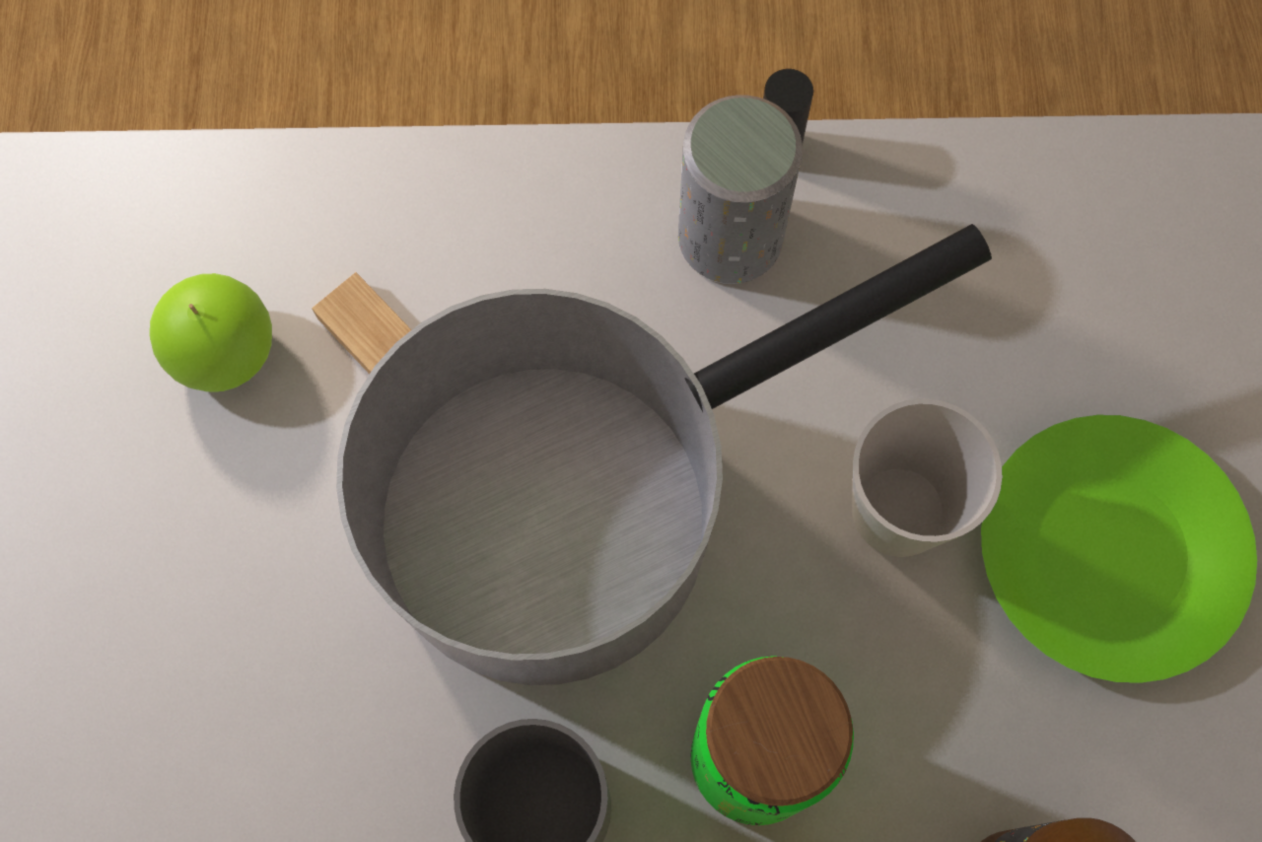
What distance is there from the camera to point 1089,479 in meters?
0.873

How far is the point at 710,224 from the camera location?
0.842 meters

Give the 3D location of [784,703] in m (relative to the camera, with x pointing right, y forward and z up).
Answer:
(0.071, 0.686, -0.132)

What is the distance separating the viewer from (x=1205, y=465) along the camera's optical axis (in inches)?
33.95

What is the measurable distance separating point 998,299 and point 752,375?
8.68 inches

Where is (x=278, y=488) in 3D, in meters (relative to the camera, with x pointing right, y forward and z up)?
(-0.210, 0.879, -0.040)

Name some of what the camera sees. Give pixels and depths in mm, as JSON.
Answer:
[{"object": "block", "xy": [361, 320], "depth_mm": 892}, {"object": "pot", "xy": [562, 466], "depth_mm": 878}]

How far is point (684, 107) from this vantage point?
5.520 feet

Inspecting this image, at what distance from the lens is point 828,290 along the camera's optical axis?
3.005 ft

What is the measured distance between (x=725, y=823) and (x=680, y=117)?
1.032m

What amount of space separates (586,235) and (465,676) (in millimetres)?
285

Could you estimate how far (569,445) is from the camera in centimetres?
88.2

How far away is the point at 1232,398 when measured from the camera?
2.928 feet

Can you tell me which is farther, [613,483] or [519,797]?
[613,483]

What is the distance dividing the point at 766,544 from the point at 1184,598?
0.242 meters

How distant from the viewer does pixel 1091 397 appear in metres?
0.893

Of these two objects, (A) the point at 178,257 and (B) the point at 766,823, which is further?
(A) the point at 178,257

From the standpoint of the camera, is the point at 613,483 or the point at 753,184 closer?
the point at 753,184
